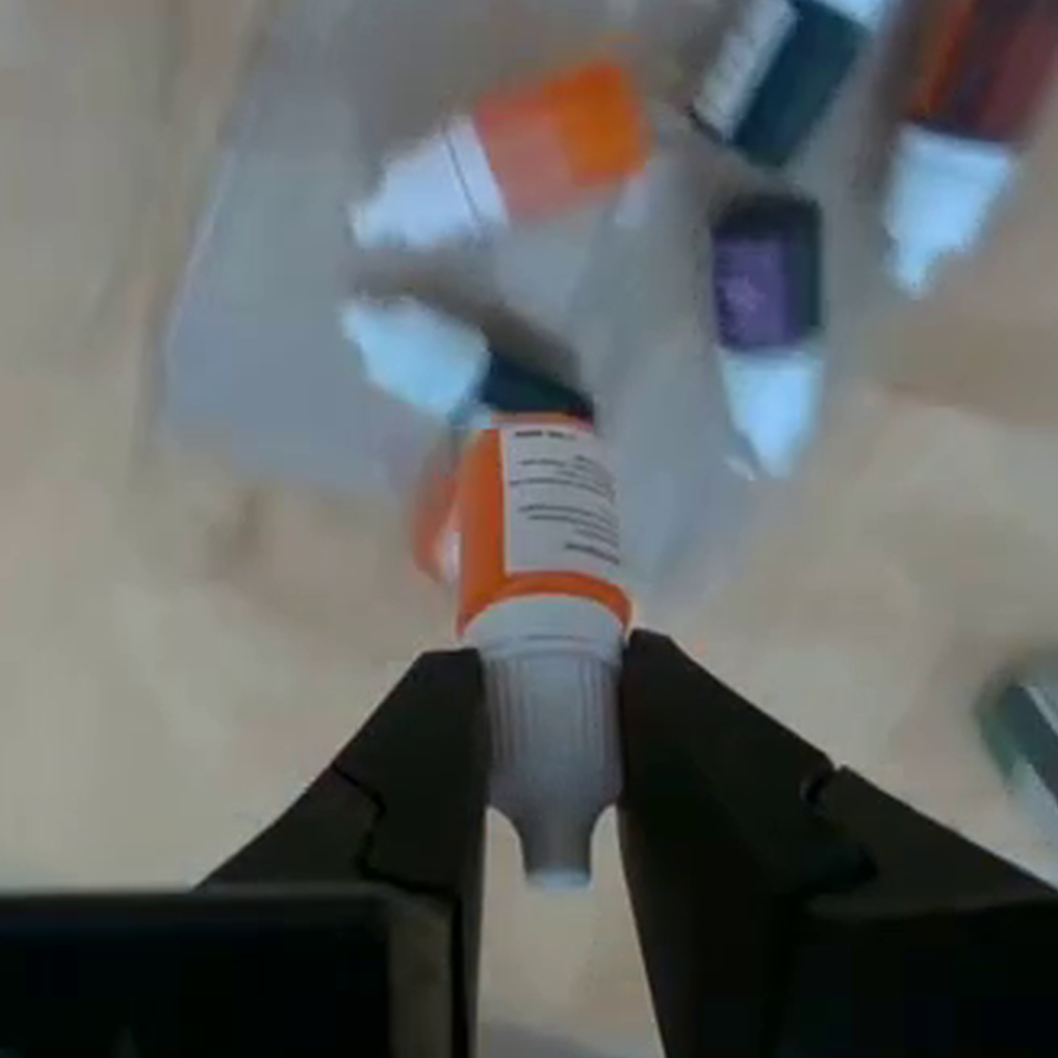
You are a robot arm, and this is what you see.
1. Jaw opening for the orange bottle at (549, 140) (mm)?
Roughly 19 mm.
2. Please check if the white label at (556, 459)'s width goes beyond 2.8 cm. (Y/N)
N
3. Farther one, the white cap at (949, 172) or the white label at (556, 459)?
The farther one is the white cap.
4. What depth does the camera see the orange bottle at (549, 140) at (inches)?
About 6.2 in from the camera.
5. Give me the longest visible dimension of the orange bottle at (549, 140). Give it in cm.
Roughly 4.8 cm.
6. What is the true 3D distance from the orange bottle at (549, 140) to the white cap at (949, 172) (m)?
I get 0.059 m.
